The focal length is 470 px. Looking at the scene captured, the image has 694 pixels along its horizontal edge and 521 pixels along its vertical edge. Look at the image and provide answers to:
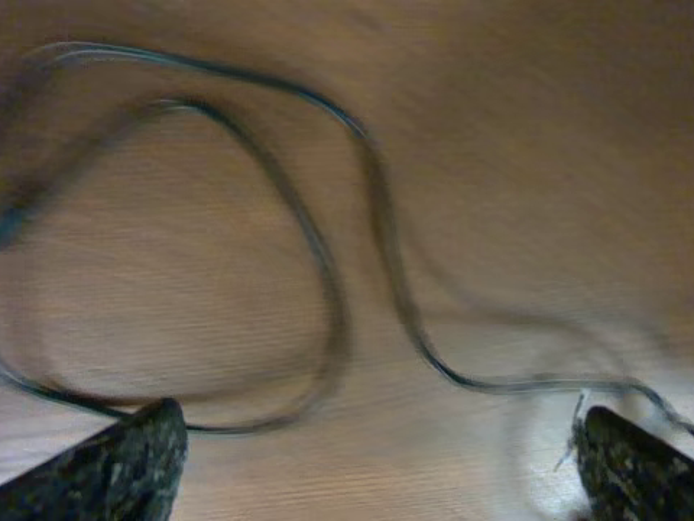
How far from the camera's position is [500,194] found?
0.169m

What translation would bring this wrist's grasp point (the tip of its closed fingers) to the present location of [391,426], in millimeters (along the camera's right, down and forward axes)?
(9, 31, 87)

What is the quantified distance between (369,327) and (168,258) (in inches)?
2.95

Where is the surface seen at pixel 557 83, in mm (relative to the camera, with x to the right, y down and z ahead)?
(77, -65, 164)

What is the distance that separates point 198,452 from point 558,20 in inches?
8.09

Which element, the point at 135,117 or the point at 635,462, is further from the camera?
the point at 135,117

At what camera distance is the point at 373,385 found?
0.179 metres

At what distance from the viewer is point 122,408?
176 mm

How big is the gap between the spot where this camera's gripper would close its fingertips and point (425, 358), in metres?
0.086

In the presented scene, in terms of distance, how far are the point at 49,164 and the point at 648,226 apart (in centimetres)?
21.7

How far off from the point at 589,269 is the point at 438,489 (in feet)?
0.350

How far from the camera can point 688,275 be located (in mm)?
177

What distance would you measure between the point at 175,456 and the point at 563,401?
15.1cm

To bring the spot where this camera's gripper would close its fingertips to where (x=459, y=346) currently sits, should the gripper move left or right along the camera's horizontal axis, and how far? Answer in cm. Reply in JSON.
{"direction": "right", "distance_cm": 3.5}

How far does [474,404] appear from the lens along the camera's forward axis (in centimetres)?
18.2

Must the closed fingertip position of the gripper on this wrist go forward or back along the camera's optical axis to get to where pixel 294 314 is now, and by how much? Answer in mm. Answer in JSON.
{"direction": "forward", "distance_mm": 79}

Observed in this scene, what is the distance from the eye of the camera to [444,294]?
6.86 inches

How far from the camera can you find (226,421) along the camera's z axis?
0.179 meters

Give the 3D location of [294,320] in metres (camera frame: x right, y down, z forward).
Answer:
(-0.019, 0.022, 0.174)

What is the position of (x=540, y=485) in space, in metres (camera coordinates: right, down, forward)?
(0.081, 0.094, 0.188)

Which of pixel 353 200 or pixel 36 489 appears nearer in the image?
pixel 36 489

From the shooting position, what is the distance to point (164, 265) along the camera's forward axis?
0.169m

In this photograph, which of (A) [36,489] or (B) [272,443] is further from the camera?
(B) [272,443]

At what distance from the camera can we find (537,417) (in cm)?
18.4

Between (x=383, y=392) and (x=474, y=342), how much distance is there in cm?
4.0
